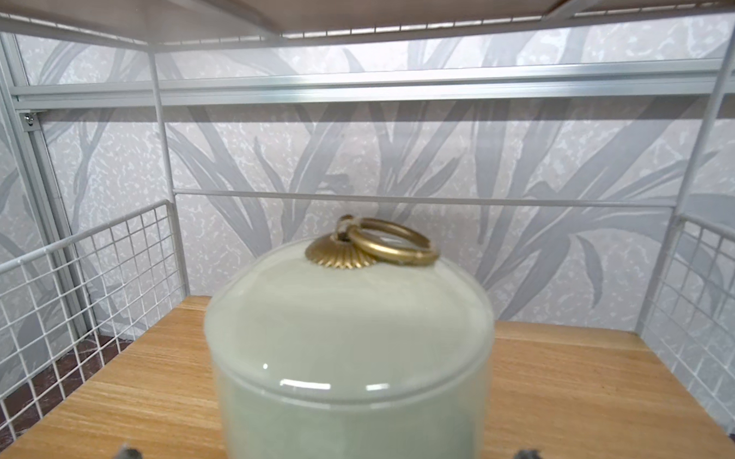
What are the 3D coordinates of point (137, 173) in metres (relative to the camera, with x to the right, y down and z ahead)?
(-0.367, -0.081, 0.548)

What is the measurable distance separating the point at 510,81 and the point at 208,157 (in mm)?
403

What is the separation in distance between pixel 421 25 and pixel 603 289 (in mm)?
449

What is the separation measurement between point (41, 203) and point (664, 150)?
0.872 m

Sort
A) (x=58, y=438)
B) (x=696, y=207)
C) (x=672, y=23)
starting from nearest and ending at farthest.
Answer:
(x=58, y=438)
(x=672, y=23)
(x=696, y=207)

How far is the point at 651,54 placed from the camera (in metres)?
0.437

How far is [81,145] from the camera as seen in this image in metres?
0.543

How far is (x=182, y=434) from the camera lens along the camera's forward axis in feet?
0.479

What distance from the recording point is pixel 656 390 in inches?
7.21

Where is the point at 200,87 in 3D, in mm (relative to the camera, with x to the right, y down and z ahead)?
(-219, -171, 467)

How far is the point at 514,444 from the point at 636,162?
0.428m

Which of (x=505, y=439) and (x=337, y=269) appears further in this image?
(x=505, y=439)

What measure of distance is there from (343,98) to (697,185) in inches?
16.27

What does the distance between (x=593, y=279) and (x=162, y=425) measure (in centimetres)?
52.4

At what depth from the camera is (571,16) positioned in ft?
0.583

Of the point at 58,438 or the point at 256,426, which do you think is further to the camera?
the point at 58,438

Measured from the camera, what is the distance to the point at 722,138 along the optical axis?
453 millimetres

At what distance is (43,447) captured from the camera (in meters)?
0.136

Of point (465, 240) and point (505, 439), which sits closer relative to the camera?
point (505, 439)

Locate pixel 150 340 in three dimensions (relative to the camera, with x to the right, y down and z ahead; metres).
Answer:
(-0.134, 0.064, 0.208)

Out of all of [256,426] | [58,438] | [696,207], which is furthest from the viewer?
[696,207]

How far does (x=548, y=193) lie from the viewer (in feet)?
1.603

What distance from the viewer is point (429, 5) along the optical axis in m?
0.160
